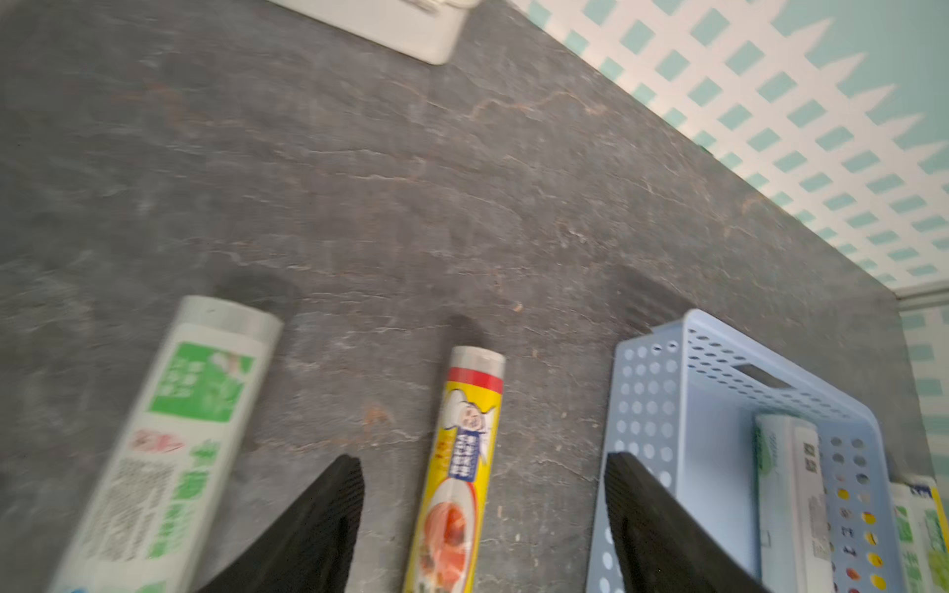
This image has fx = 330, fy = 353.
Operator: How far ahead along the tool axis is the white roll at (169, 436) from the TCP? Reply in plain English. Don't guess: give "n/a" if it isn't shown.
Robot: Only counting the approach direction, the white roll at (169, 436) is forward of the fingertip plane by 4.5 cm.
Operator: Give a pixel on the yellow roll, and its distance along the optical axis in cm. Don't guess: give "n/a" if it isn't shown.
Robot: (462, 463), 20.7 cm
